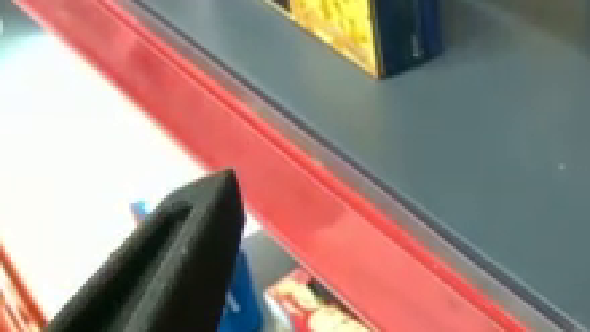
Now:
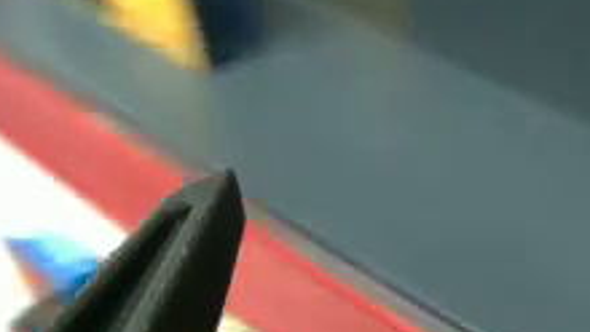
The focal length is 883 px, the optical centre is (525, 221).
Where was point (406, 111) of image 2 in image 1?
[589, 135]
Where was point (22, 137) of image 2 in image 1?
[181, 127]
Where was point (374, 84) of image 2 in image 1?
[554, 102]
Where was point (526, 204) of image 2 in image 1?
out of view
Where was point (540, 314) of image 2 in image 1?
out of view
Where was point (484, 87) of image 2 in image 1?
out of view
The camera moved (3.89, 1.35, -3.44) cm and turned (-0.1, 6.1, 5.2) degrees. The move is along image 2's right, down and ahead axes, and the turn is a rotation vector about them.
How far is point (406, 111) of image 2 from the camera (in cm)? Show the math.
Match in image 1: (589, 135)
Lens distortion: small
Corrected for the turn = (589, 135) rotated by (0.1, -6.1, -5.2) degrees = (487, 132)
Parallax in x = 487 − 406 = 81 px
Pixels from centre = 487 − 525 = -38 px
Depth = (focal length × move right − pixels from centre × move ahead) / parallax = (883 × 3.89 − (-38) × (-3.44)) / 81 = (3434.87 − 130.72) / 81 = 3304.15 / 81 = 40.8 cm
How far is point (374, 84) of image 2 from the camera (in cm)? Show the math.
Match in image 1: (554, 102)
Lens distortion: small
Corrected for the turn = (554, 102) rotated by (0.1, -6.1, -5.2) degrees = (449, 102)
Parallax in x = 449 − 374 = 75 px
Pixels from centre = 449 − 525 = -76 px
Depth = (focal length × move right − pixels from centre × move ahead) / parallax = (883 × 3.89 − (-76) × (-3.44)) / 75 = (3434.87 − 261.44) / 75 = 3173.43 / 75 = 42.3 cm
